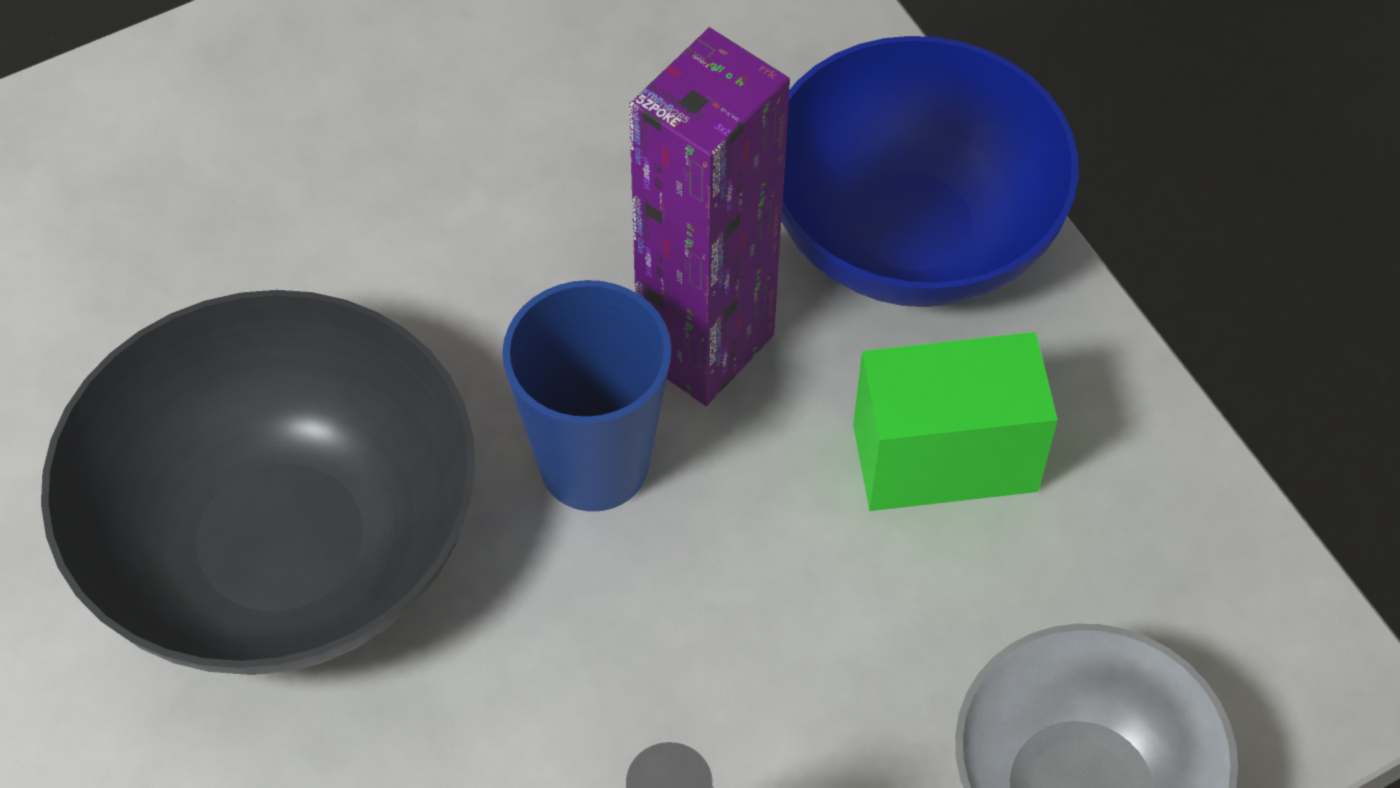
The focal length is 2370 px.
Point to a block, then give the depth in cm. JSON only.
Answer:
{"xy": [953, 421], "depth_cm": 97.4}

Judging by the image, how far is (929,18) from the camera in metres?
2.243

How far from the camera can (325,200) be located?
1.105 metres

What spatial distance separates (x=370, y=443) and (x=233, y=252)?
0.427ft

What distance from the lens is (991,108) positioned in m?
1.099

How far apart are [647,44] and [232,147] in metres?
0.205

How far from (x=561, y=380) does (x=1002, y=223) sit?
0.738 feet

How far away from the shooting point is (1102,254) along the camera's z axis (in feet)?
6.907

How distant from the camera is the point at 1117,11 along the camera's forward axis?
2.249 metres

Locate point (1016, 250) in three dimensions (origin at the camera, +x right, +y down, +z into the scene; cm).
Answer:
(14.3, -6.5, 107.2)

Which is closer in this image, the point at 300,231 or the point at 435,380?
the point at 435,380

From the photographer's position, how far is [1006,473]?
1.009 meters

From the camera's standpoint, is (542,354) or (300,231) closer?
(542,354)

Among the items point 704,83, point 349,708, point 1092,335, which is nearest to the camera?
point 704,83

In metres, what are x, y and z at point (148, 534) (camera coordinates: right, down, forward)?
(-0.233, 0.059, 1.001)

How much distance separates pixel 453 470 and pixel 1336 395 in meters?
1.230

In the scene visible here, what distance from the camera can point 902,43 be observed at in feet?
3.572

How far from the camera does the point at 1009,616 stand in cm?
99.7
